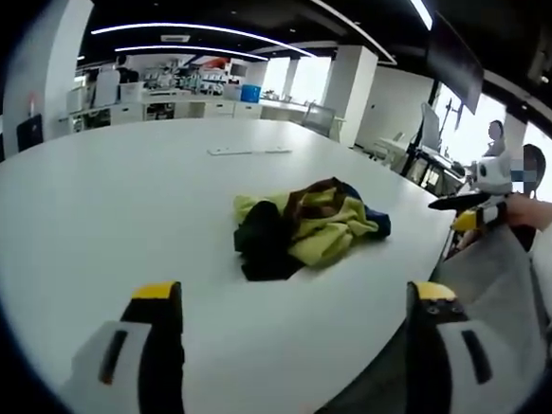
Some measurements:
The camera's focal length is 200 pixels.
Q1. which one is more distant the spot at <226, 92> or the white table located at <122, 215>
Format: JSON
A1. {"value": "spot at <226, 92>"}

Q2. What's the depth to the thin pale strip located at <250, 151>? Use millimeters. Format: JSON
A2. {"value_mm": 621}

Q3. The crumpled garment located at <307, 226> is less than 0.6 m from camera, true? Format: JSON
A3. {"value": true}

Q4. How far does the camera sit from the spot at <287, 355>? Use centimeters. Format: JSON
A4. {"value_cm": 15.3}

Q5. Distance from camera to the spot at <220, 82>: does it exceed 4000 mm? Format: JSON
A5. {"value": true}

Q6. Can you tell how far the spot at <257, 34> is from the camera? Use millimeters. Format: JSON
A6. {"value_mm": 3975}

